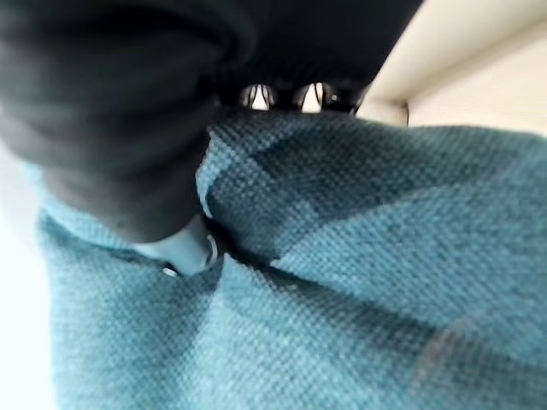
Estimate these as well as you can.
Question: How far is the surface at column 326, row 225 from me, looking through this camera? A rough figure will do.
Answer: 0.09 metres

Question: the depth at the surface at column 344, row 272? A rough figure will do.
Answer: 0.09 metres

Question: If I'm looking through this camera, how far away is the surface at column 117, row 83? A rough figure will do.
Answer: 0.04 metres

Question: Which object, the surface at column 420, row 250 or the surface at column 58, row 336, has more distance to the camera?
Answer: the surface at column 58, row 336

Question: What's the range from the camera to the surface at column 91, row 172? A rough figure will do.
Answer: 0.05 metres

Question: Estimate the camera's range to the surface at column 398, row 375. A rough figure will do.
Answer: 0.08 metres

